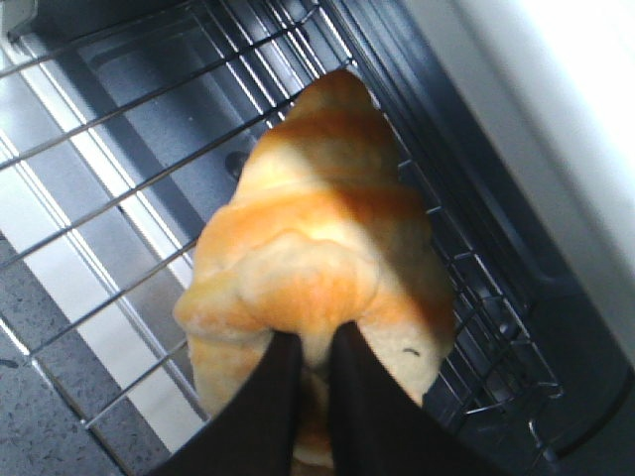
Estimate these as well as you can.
Is it the surface at column 499, row 31 or the surface at column 575, row 326 that's closer to the camera? Closer: the surface at column 499, row 31
camera-to-surface at column 390, row 95 minus camera-to-surface at column 445, row 398? About 4.1 cm.
Which of these is closer to the viewer: the surface at column 492, row 20 or the surface at column 588, row 425? The surface at column 492, row 20, by the look of it.
Tell me how far into the scene the surface at column 583, row 398 sits, measured from the camera. The camera is 20.7 cm from the surface at column 583, row 398.
